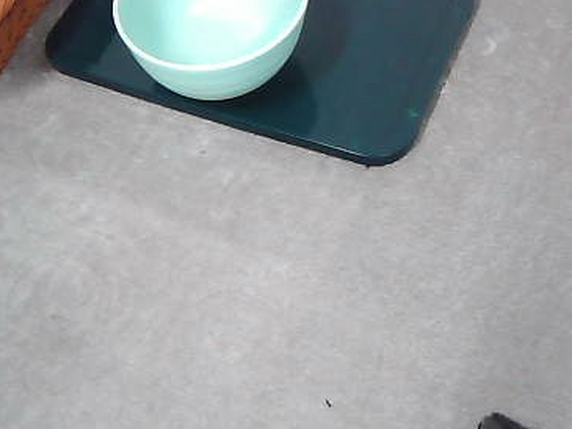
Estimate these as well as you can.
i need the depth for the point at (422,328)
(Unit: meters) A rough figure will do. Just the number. 0.38
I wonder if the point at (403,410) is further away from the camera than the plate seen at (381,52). No
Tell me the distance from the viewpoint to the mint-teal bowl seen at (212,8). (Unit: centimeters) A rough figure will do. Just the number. 49
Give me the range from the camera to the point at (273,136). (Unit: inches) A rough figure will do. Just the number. 18
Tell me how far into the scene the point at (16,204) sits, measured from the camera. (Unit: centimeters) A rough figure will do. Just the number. 44
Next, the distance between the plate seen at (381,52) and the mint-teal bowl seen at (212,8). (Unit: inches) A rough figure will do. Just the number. 5
